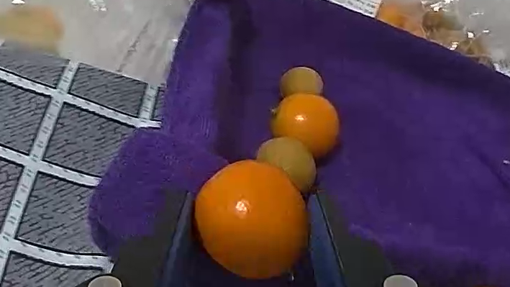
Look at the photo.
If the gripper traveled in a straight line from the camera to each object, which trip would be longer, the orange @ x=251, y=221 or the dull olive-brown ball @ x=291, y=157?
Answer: The dull olive-brown ball.
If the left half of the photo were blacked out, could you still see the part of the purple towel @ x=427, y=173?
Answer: Yes.
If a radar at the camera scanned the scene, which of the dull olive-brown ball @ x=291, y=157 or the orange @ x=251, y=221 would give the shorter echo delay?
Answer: The orange.
